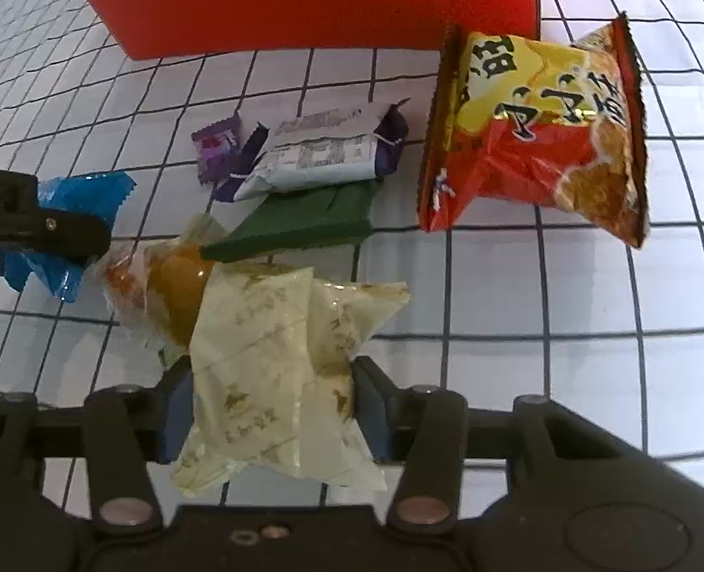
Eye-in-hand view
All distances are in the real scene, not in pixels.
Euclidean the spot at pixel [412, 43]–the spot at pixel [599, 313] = 170 millimeters.
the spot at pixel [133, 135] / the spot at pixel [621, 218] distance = 264 millimeters.
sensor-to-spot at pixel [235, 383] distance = 124 millimeters.
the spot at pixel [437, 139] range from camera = 173 millimeters.
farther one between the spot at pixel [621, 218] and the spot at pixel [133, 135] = The spot at pixel [133, 135].
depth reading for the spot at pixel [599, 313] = 173 millimeters.
